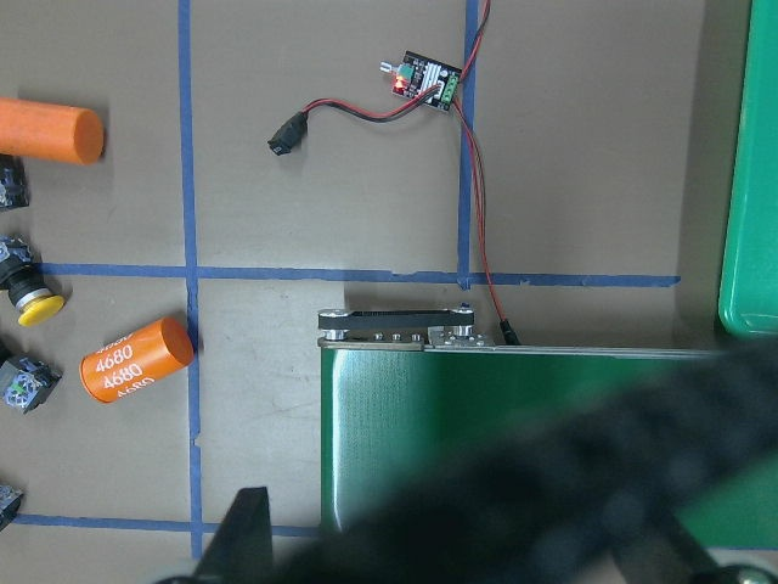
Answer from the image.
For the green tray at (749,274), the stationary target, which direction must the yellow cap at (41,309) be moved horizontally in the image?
right
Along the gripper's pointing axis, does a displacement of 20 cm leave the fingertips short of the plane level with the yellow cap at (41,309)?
Yes
